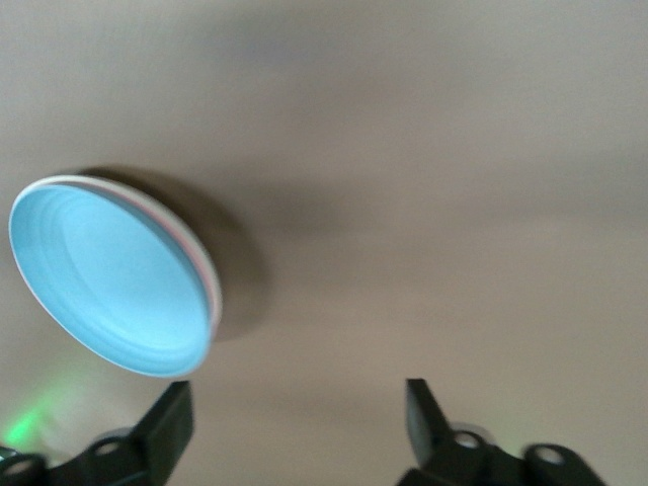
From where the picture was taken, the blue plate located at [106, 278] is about 36.5 cm away.
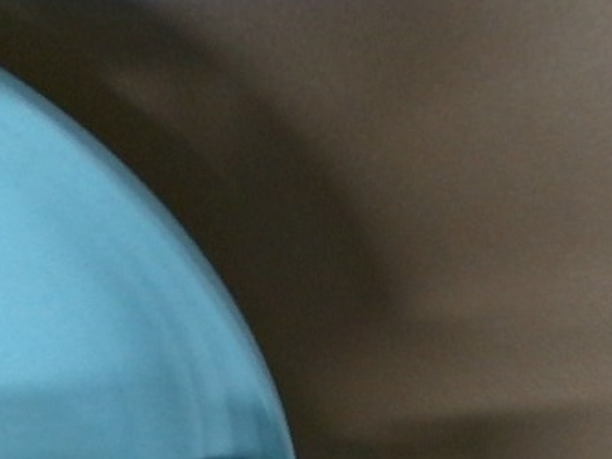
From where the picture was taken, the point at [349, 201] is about 13.6 cm away.
